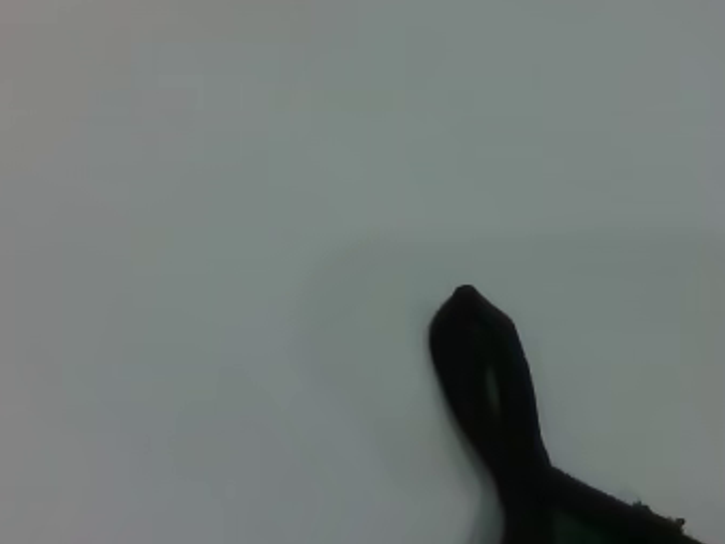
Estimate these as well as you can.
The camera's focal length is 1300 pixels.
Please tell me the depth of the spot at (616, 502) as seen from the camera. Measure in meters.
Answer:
0.234 m
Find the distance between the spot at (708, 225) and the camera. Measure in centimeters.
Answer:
28.9 cm
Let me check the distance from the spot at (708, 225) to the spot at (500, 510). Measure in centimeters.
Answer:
9.2 cm
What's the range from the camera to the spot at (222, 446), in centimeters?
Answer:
23.6 cm
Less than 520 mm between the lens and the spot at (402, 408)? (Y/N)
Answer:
Y
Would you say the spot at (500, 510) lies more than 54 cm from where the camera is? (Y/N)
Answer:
N
